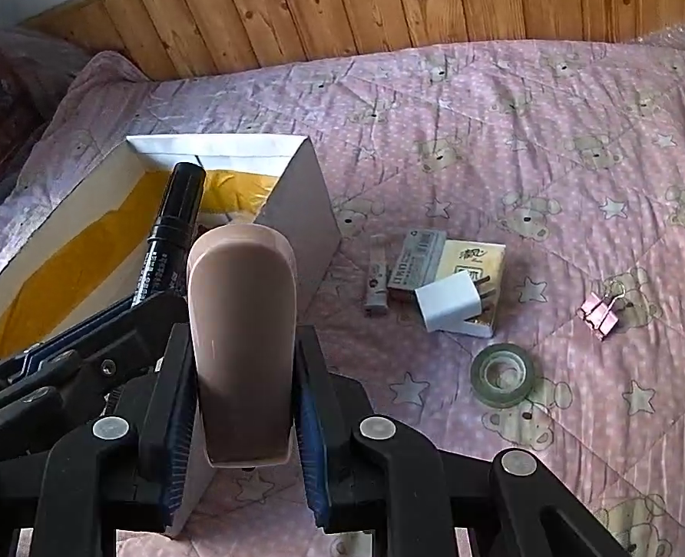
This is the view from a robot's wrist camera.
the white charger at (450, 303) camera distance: 0.330 m
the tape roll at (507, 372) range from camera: 0.332 m
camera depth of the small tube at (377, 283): 0.399 m
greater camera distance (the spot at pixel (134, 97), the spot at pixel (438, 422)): The spot at pixel (134, 97)
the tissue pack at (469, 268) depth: 0.366 m
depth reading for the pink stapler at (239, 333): 0.098 m
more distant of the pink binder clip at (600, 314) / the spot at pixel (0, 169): The spot at pixel (0, 169)
